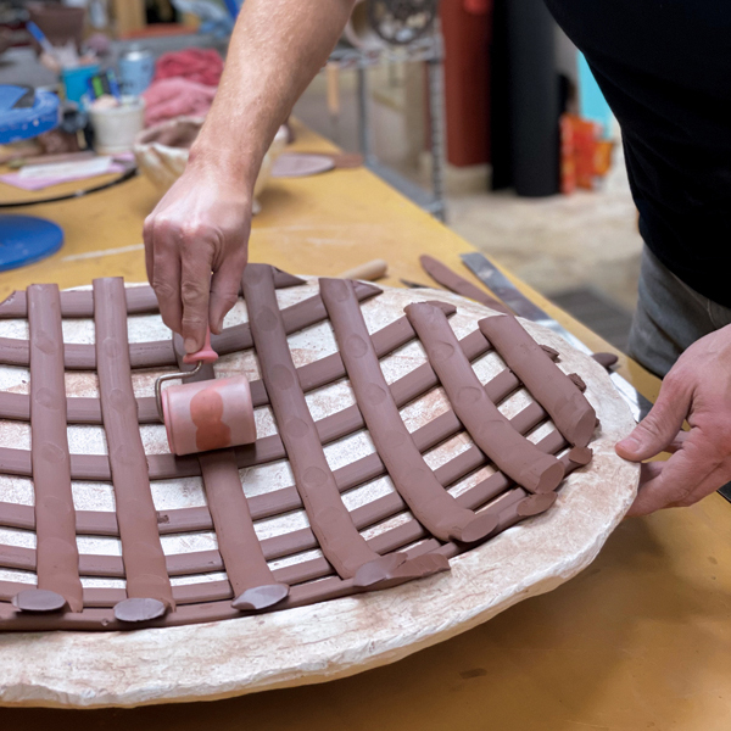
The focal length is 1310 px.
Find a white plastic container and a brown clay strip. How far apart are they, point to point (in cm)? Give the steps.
White plastic container: at (117, 126), depth ≈ 228.9 cm
Brown clay strip: at (127, 453), depth ≈ 146.0 cm
Offset in the image plane ≈ 54.3 cm
Depth offset = 228.9 - 146.0 = 82.9 cm
Distance = √(offset in the image plane² + depth offset²) = √(54.3² + 82.9²) = 99.1 cm
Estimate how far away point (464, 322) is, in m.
1.539
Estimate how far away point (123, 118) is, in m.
2.280
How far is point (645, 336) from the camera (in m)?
1.691
